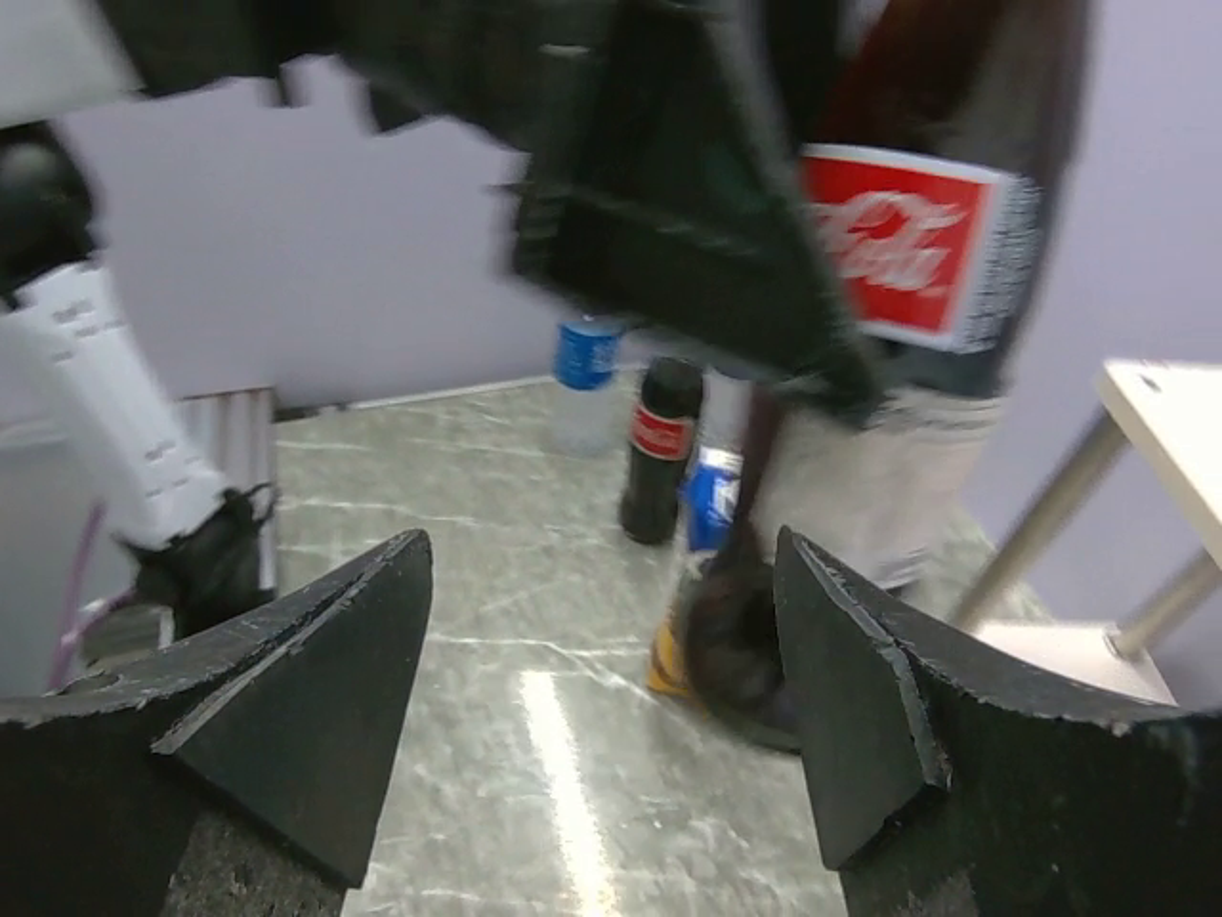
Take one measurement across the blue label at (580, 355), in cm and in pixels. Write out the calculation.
Actual size ≈ 6.0 cm
Edge pixels: (556, 351), (616, 361)
Size in pixels = √((616 - 556)² + (361 - 351)²) = 61 px
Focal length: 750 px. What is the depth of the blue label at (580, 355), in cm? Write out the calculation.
Distance from the camera = focal length · actual size / size in pixels = 750 · 6.0 / 61 = 73.8 cm
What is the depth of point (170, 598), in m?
0.559
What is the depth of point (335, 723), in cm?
10.0
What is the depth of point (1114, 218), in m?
0.638
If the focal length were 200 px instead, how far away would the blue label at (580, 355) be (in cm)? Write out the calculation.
Distance from the camera = focal length · actual size / size in pixels = 200 · 6.0 / 61 = 19.7 cm
